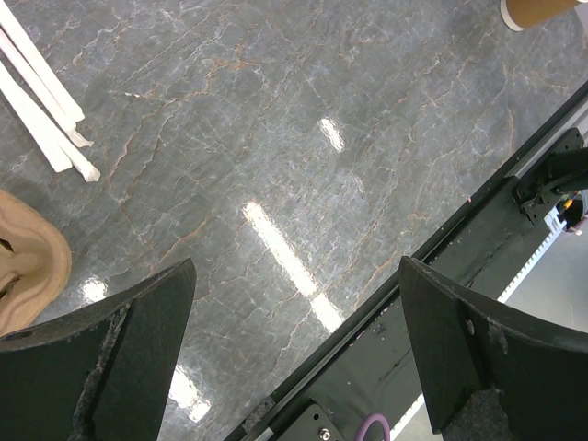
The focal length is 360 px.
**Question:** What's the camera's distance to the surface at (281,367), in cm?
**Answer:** Roughly 37.6 cm from the viewpoint.

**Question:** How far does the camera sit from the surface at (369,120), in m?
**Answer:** 0.441 m from the camera.

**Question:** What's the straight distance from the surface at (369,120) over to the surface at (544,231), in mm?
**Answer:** Around 347 mm.

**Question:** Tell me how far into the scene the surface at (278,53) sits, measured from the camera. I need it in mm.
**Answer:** Approximately 400 mm.

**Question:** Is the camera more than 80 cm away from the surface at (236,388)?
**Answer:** No

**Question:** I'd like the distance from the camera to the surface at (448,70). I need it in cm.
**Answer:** I'd estimate 49.9 cm.

